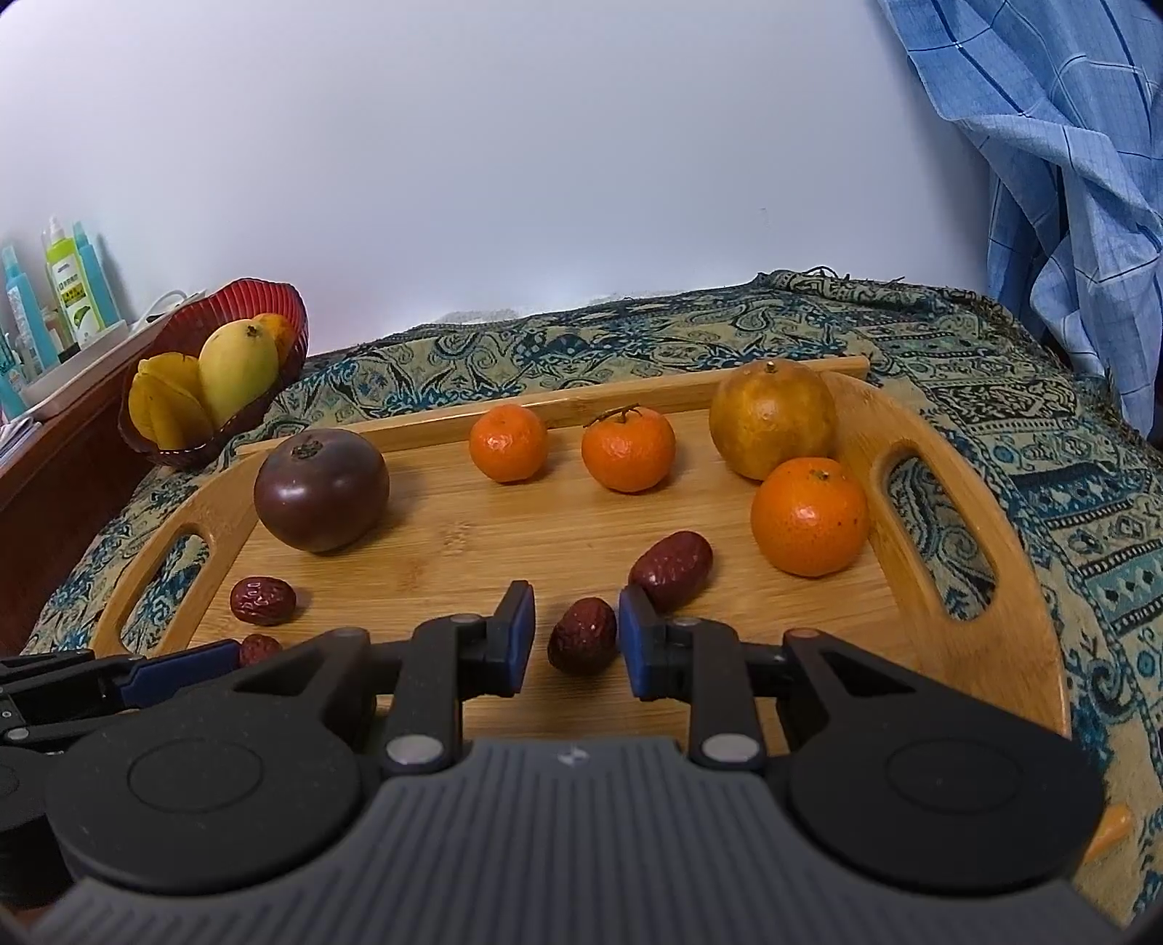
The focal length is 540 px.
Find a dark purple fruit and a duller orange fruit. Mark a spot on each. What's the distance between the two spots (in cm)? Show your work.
Dark purple fruit: pixel (583, 641), depth ≈ 15.7 cm
Duller orange fruit: pixel (510, 437), depth ≈ 23.9 cm
Difference across the image ≈ 7.2 cm
Depth difference = 23.9 − 15.7 = 8.2 cm
Straight-line distance = √(difference across the image² + depth difference²) = √(7.2² + 8.2²) = 10.9 cm
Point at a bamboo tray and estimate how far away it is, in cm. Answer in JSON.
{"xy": [454, 536], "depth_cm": 22.8}
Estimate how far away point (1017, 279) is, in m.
0.45
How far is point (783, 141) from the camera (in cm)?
46.5
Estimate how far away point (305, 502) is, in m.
0.21
